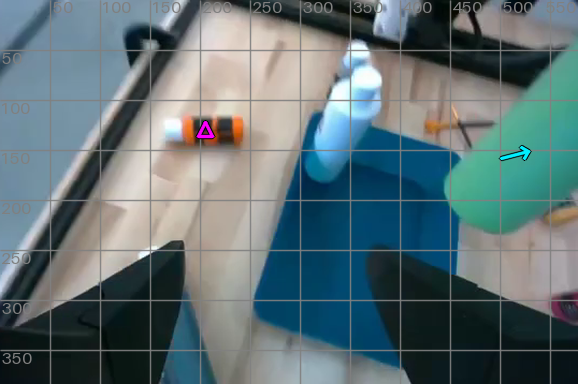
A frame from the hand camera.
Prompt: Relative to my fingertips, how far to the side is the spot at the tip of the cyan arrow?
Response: 4.1 inches to the right

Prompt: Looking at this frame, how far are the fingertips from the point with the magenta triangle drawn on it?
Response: 13.7 inches

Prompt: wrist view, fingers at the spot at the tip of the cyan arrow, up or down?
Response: Up

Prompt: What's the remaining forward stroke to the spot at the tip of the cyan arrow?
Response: 1.7 inches

